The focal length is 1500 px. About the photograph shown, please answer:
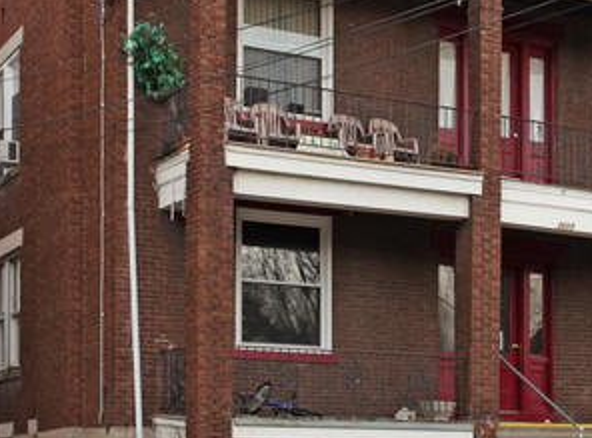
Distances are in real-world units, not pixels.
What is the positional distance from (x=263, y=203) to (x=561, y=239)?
475 centimetres

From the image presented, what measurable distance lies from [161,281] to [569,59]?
709 centimetres

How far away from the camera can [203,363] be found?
16.4m

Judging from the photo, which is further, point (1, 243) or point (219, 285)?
point (1, 243)

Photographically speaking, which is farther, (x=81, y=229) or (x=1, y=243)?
(x=1, y=243)

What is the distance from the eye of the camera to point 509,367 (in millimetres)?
19129

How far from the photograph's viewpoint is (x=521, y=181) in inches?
774

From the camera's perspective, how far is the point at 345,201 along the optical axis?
58.4 ft

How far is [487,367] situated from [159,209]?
4418 mm

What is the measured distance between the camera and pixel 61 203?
19.5 metres

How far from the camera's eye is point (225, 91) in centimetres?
1794

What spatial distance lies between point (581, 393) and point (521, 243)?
233 cm

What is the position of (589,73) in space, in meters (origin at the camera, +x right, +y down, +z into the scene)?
(4.27, -2.12, 21.55)

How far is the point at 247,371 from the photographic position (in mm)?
18336

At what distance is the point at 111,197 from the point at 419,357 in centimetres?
440

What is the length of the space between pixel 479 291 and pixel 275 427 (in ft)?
10.6

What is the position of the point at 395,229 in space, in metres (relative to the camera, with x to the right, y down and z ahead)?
(1.31, 0.13, 19.90)

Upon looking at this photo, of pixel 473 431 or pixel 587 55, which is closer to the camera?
pixel 473 431

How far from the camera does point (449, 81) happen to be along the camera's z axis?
2053cm

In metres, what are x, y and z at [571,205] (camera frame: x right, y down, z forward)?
(3.61, -0.18, 19.55)

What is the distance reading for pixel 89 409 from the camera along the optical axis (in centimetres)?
1851
